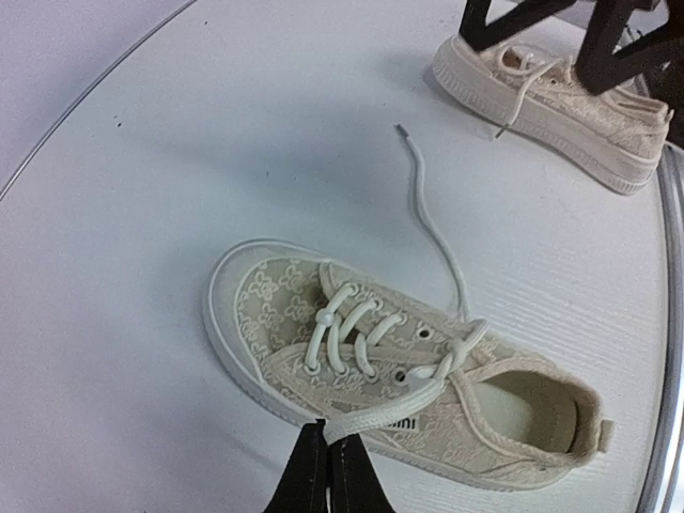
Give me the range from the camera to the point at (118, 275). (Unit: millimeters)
264 millimeters or so.
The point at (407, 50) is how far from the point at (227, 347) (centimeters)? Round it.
Straight line: 37 centimeters.
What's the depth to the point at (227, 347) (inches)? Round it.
Close to 7 inches.
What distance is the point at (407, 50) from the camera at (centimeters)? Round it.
I'd estimate 38 centimeters.
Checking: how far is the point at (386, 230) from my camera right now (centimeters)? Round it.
It's about 27 centimeters away.
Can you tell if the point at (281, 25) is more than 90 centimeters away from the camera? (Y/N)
N
